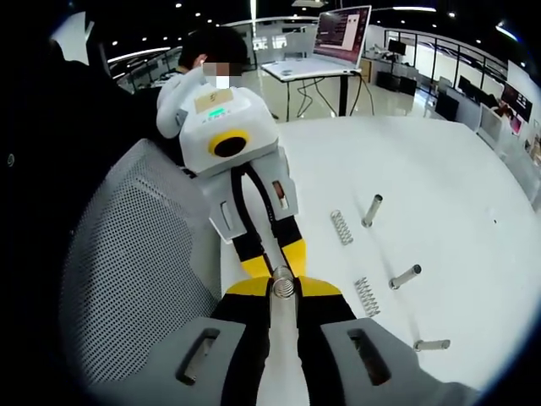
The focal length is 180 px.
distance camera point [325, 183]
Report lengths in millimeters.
Maybe 309 mm.
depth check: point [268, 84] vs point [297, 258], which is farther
It's point [268, 84].
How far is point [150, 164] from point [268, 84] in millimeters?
Best guess: 3431 mm.
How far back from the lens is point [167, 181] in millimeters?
Looks like 217 mm.
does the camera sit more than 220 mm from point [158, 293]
Nope.
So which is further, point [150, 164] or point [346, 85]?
Point [346, 85] is the more distant one.
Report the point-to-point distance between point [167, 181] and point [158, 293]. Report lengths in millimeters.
Around 149 mm.
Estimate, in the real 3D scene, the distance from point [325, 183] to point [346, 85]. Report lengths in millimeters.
About 606 mm apart.
